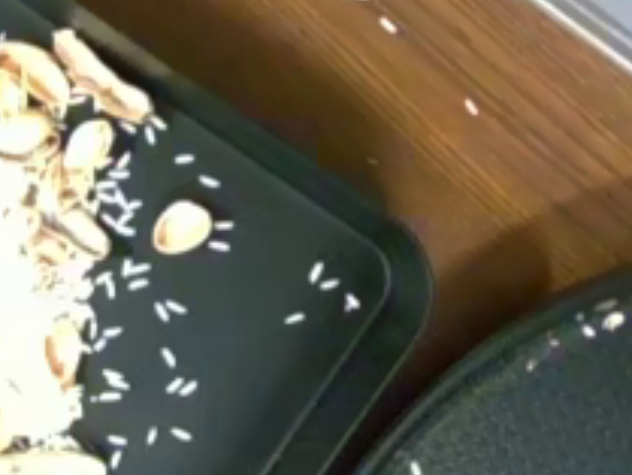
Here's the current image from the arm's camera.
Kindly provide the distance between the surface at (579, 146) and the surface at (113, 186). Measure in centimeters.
15.8
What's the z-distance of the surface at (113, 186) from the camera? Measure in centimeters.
33.2
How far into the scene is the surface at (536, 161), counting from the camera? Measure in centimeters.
33.5
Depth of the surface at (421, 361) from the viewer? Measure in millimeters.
337
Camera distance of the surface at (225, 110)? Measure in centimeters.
31.6
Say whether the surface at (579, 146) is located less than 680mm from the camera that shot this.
Yes
